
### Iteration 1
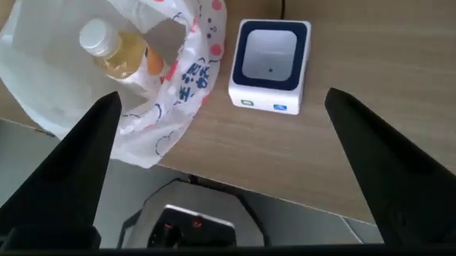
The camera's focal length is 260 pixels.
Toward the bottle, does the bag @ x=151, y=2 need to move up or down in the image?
down
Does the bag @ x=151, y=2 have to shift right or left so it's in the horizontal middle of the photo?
right
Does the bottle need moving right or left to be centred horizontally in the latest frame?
right

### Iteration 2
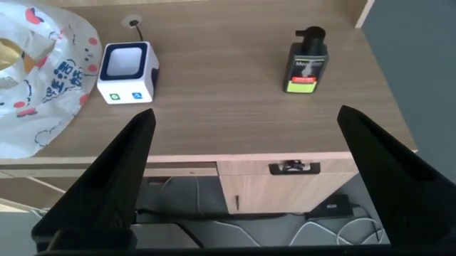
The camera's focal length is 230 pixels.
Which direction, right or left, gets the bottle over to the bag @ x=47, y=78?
left
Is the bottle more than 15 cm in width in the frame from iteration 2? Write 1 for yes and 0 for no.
0
